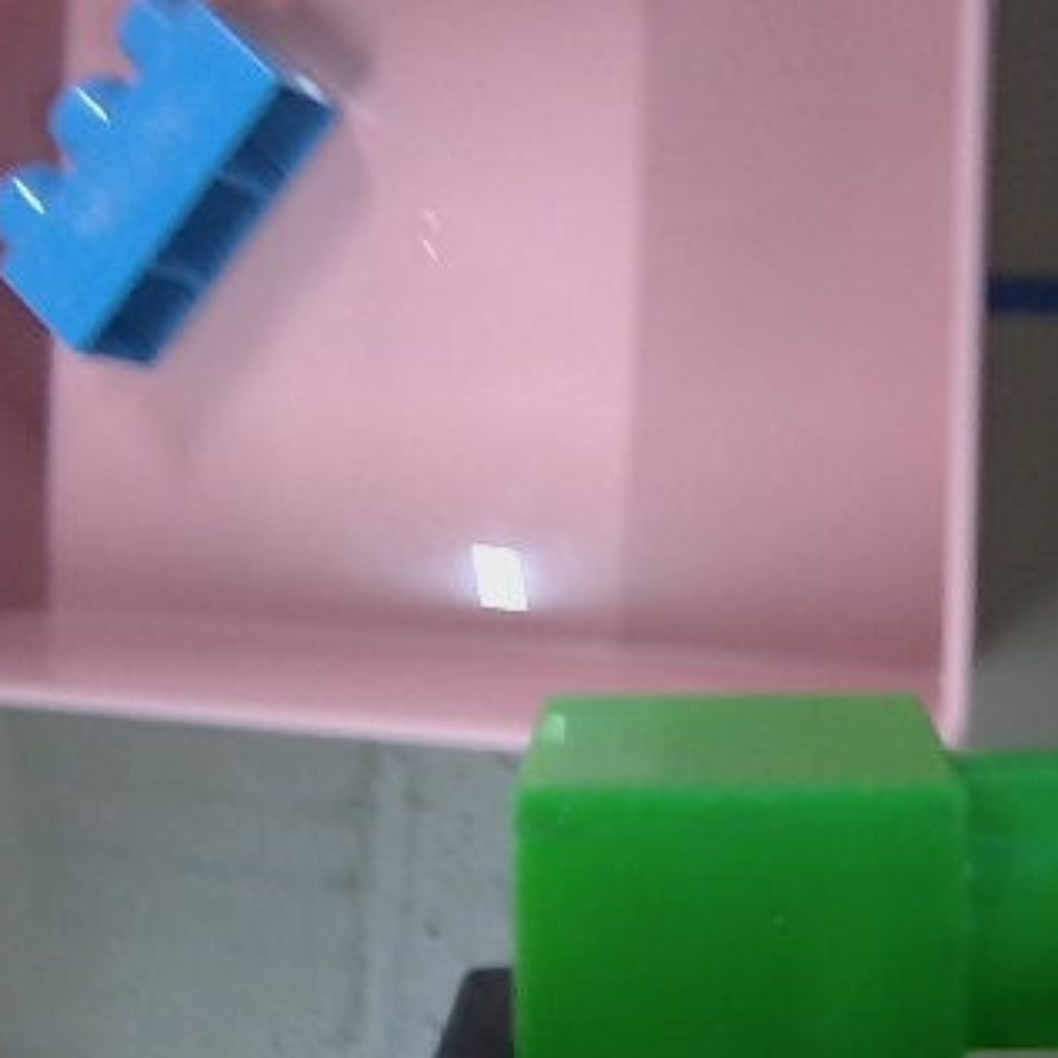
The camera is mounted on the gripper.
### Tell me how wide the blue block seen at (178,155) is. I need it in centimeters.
About 6.0 centimeters, judging by the image.

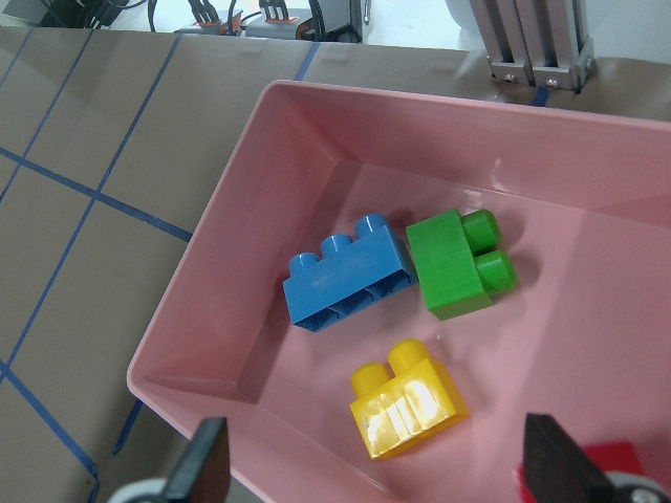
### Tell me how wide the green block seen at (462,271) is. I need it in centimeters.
About 5.4 centimeters, judging by the image.

